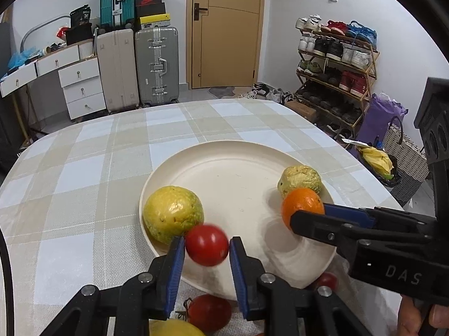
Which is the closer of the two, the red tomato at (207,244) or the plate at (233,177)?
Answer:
The red tomato
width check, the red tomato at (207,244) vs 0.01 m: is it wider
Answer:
Yes
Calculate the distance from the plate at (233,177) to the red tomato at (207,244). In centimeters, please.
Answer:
12.7 cm
